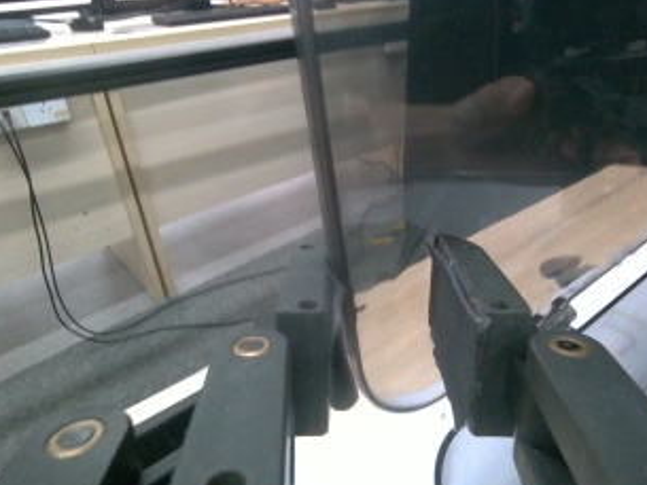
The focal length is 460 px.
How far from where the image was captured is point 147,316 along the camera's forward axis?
4.500 feet

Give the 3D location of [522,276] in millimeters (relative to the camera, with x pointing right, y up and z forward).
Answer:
(69, -12, 157)

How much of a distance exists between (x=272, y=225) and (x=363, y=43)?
1.710 meters

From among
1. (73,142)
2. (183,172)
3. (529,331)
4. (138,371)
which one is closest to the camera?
(529,331)

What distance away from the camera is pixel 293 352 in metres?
0.079

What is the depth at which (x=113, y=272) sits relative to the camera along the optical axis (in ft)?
5.105

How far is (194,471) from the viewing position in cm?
5.0

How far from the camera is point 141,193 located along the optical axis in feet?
4.085

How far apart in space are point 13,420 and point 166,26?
1045mm

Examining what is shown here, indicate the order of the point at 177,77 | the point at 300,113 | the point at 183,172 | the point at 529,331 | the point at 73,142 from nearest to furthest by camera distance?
the point at 529,331 < the point at 177,77 < the point at 73,142 < the point at 183,172 < the point at 300,113

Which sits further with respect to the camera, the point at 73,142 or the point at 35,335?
the point at 35,335

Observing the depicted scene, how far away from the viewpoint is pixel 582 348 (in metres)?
0.068

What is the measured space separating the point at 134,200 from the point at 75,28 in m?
0.465

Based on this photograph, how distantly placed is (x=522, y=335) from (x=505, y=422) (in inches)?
0.65

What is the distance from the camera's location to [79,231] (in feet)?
3.852

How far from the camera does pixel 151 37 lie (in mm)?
1104

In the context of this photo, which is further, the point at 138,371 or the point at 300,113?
the point at 300,113

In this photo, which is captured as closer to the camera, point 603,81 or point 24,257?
point 603,81

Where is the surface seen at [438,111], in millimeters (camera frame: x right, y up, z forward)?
(27, 31, 109)

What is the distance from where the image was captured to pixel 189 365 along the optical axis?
1199 millimetres

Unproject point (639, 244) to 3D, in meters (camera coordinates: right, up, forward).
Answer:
(0.124, -0.001, 0.175)

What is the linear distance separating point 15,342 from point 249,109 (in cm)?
92.9

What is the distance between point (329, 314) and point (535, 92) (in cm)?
10.3
